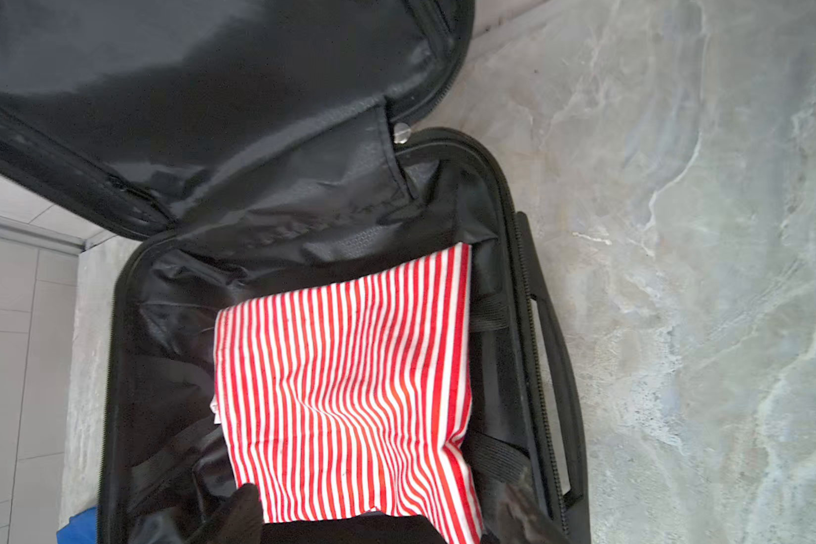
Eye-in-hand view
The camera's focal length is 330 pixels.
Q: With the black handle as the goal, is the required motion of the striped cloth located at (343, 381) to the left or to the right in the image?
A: right
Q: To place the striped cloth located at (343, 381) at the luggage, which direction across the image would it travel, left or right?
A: left
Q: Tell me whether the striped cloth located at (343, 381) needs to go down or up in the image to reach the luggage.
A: up
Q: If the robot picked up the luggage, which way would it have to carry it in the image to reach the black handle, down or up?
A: down
